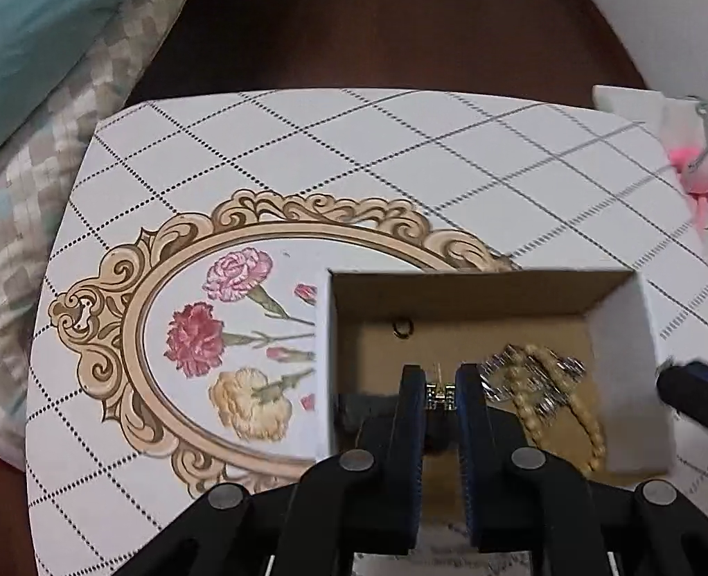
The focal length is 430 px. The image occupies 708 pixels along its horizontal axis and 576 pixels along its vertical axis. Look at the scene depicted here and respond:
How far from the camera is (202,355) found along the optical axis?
261 mm

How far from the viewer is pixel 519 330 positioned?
261 millimetres

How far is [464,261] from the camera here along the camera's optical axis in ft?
0.93

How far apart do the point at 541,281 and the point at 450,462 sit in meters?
0.12

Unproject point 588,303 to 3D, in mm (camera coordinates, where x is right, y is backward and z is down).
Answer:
(151, -246, 12)

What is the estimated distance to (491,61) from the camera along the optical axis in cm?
99.0

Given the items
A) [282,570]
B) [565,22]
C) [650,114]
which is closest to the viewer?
[282,570]

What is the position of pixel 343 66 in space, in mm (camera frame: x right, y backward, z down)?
(-46, -970, -553)

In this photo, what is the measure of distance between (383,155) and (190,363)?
205mm

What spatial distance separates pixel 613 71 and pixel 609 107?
533 millimetres

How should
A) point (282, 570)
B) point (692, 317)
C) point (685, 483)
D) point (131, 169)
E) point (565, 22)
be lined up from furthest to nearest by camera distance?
1. point (565, 22)
2. point (131, 169)
3. point (692, 317)
4. point (685, 483)
5. point (282, 570)

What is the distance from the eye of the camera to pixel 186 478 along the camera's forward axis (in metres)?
0.23

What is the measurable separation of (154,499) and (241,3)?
1.34 m

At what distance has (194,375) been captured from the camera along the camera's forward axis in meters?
0.26

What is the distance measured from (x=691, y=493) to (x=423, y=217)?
293mm

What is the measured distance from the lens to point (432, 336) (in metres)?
0.26

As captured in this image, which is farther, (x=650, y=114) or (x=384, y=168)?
(x=650, y=114)

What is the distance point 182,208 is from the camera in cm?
30.0

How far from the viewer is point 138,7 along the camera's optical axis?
0.41 metres

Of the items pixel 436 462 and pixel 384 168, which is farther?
pixel 384 168

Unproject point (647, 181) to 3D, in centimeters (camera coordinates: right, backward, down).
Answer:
(26.2, -30.9, -9.6)

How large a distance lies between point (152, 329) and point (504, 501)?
259 millimetres
